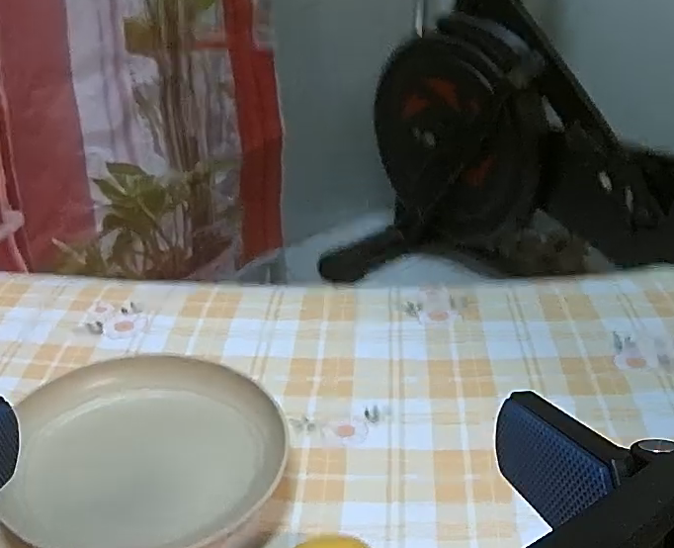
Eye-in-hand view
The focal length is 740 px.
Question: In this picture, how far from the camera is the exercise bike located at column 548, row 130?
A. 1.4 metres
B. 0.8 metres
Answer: A.

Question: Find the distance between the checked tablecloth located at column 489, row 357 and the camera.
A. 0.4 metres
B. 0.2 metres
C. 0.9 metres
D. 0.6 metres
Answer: D.

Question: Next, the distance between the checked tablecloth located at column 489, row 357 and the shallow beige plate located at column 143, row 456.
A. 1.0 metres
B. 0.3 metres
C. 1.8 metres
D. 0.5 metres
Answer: B.

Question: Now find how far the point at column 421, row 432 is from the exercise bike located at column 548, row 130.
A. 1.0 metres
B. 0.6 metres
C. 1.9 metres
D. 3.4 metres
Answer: A.

